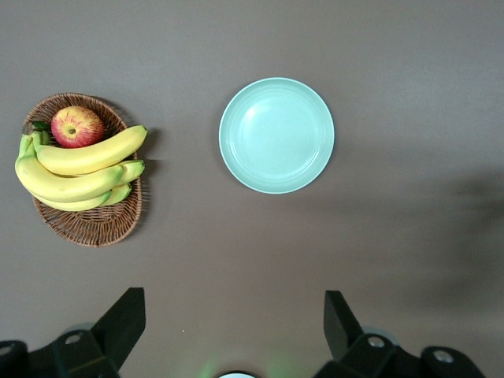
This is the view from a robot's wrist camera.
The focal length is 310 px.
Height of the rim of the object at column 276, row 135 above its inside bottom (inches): 0.8
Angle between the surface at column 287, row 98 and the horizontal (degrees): 6
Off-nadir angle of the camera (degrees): 14
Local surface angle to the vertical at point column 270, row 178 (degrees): 70
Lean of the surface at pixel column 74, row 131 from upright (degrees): 80
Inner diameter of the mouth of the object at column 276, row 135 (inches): 7.3
